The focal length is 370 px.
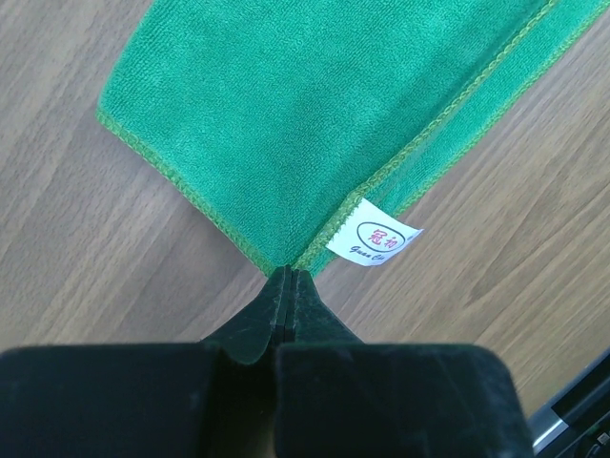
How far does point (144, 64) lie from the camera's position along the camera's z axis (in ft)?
0.532

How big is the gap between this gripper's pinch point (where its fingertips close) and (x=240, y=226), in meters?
0.052

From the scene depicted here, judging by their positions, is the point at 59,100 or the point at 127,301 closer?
the point at 59,100

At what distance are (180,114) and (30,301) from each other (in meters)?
0.133

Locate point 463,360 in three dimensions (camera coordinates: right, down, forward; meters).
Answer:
(0.014, 0.011, 0.032)

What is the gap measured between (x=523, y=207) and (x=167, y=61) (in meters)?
0.199

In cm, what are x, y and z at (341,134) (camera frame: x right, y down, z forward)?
(1.7, -4.9, 18.1)

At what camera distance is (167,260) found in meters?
0.200

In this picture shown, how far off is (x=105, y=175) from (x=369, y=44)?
142 millimetres

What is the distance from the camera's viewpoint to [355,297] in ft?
0.713

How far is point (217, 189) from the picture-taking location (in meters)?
0.184

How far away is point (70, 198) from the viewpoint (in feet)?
0.609

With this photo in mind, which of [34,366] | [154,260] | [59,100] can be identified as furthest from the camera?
[154,260]

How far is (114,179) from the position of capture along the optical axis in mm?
185

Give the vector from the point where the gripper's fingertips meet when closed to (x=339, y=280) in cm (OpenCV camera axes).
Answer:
(2.4, 1.0, 6.4)

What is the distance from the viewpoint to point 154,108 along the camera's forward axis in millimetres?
169

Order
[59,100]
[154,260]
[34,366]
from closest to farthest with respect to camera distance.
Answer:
[34,366]
[59,100]
[154,260]

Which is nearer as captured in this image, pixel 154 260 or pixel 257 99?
pixel 257 99

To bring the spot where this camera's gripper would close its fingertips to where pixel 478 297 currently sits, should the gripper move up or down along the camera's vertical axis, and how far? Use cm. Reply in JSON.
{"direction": "down", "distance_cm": 2.2}

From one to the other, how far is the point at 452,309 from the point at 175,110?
7.44 inches

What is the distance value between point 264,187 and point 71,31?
109 mm

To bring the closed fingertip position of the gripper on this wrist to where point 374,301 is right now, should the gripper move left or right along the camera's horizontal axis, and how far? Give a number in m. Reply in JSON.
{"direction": "right", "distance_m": 0.045}

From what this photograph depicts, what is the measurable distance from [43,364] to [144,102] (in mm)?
161

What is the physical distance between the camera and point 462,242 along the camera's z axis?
213 millimetres

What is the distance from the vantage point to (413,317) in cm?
22.5

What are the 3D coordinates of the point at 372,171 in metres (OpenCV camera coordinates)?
(0.032, -0.031, 0.185)
